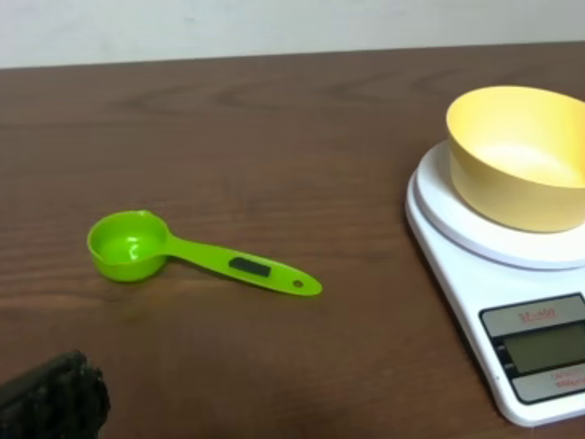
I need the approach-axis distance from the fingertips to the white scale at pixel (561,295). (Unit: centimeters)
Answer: The forward distance from the fingertips along the gripper's axis to the white scale at pixel (561,295) is 17.8 cm.
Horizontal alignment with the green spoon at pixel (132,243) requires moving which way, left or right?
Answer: Relative to the end effector, the green spoon at pixel (132,243) falls on the left.
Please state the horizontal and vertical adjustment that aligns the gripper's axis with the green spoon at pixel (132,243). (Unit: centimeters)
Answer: The alignment correction needed for the green spoon at pixel (132,243) in the gripper's own frame is 13.8 cm left and 9.3 cm down.
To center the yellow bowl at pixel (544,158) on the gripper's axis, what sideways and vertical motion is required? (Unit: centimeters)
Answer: To center the yellow bowl at pixel (544,158) on the tool axis, the gripper moves 13.9 cm right and 6.4 cm down.
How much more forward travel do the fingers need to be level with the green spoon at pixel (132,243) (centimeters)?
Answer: The approach-axis offset between the TCP and the green spoon at pixel (132,243) is 21.1 cm.
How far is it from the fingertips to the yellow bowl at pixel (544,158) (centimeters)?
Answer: The yellow bowl at pixel (544,158) is located 32.2 cm from the end effector's fingertips.
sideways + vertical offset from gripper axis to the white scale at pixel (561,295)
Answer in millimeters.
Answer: In the gripper frame, pointing the fingers straight at the white scale at pixel (561,295) calls for a shift of 122 mm right and 108 mm down.
